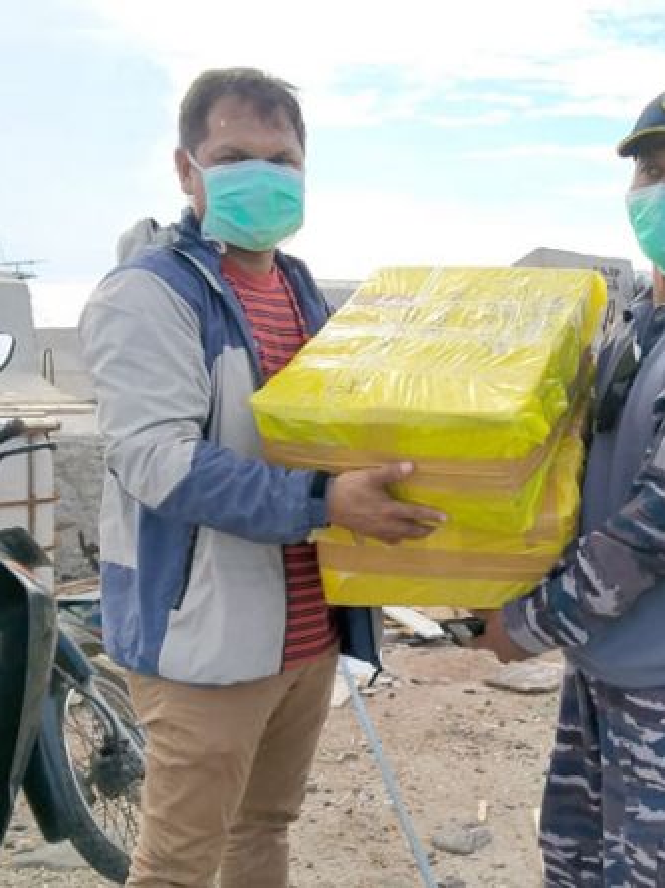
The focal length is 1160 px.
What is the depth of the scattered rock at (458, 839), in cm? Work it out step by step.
Endpoints: (431, 846), (492, 834)
Actual size ~ 22.1 cm
Size in pixels = sqrt((492 - 431)**2 + (846 - 834)**2) = 62 px
Distance from the camera = focal length * actual size / size in pixels = 1160 * 22.1 / 62 = 413.5 cm
